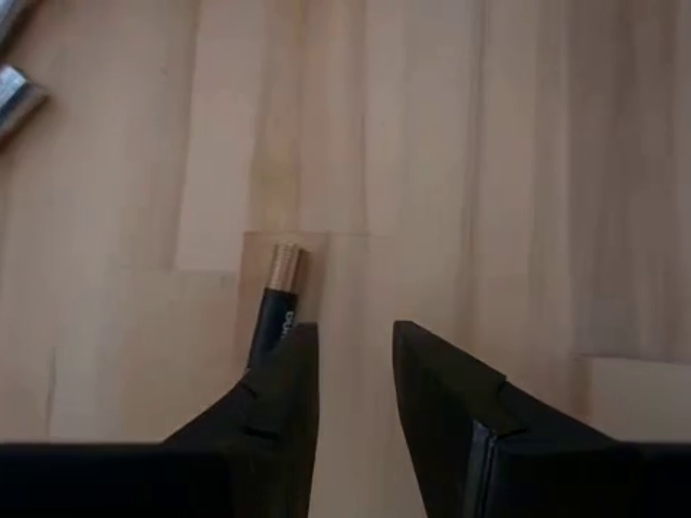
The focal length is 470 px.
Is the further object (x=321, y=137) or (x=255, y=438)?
(x=321, y=137)

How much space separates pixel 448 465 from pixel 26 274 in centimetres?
14.8

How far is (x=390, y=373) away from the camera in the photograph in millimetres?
129

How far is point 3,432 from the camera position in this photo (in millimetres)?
141

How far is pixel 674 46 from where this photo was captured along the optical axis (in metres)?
0.133

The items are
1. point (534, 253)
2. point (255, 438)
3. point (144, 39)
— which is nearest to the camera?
point (255, 438)

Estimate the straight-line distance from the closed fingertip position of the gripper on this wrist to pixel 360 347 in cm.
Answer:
2.2

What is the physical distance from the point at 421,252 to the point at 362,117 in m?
0.045

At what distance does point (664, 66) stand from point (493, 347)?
89 mm

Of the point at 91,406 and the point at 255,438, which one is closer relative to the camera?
the point at 255,438

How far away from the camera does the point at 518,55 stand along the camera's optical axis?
0.455 ft

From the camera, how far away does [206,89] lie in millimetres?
150

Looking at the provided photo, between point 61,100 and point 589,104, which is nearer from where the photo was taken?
point 589,104

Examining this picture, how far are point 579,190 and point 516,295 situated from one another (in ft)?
0.109

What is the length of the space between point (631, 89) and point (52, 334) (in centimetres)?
18.8

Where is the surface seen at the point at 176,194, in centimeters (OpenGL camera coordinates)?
(-5.5, 2.1, -14.6)

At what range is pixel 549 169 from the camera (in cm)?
13.3

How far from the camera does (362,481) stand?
12.6 cm

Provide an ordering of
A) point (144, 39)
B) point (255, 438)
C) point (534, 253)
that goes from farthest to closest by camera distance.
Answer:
point (144, 39) → point (534, 253) → point (255, 438)

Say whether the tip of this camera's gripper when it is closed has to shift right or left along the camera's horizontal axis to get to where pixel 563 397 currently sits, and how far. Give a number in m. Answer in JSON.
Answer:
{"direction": "right", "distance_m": 0.055}

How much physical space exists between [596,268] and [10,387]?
181 millimetres

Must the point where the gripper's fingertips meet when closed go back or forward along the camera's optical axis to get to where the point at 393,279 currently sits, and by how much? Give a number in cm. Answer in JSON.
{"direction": "forward", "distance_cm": 2.3}

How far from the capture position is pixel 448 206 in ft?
0.441

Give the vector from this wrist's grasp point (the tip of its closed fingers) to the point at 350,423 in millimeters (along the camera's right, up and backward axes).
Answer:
(0, -26, -19)

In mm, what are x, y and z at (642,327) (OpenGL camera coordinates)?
(75, -17, -124)

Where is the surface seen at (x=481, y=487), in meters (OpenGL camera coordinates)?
(0.018, -0.031, -0.063)

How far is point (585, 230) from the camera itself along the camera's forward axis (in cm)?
12.9
